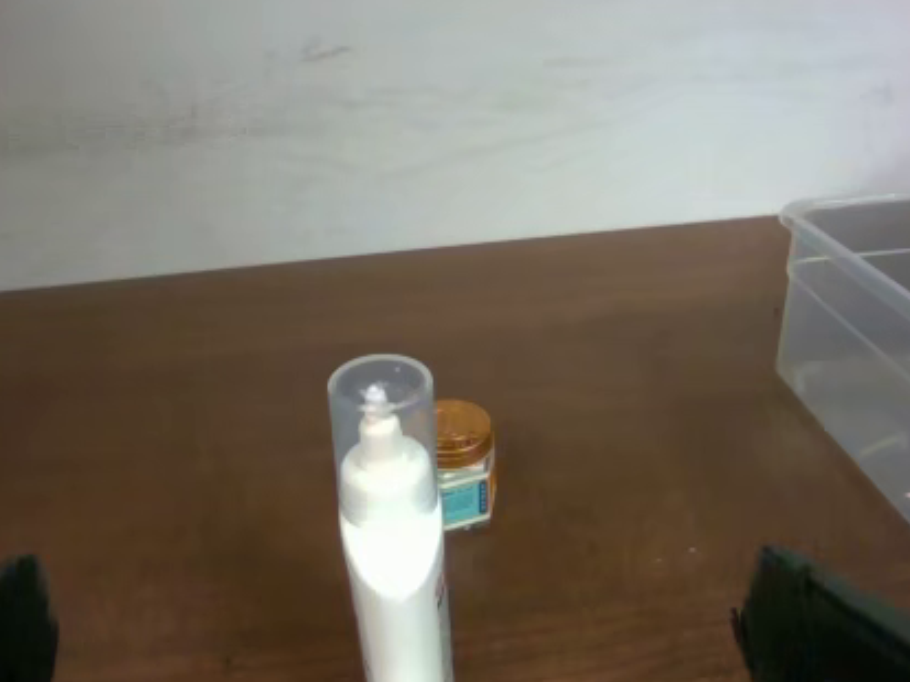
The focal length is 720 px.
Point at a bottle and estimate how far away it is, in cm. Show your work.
Location: (381, 386)
Edges: (343, 547), (442, 539)
Size in the image = √((442 - 343)² + (547 - 539)²) = 99 px
Physical size ≈ 2.8 cm
Depth = focal length · physical size / size in the image = 720 · 2.8 / 99 = 20.4 cm
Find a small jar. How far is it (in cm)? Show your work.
Location: (462, 421)
Edges: (462, 402), (468, 527)
Size in the image = √((468 - 462)² + (527 - 402)²) = 125 px
Physical size ≈ 5.9 cm
Depth = focal length · physical size / size in the image = 720 · 5.9 / 125 = 34.0 cm
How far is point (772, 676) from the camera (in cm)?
8.8
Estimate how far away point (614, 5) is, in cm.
54.4
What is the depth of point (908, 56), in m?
0.571
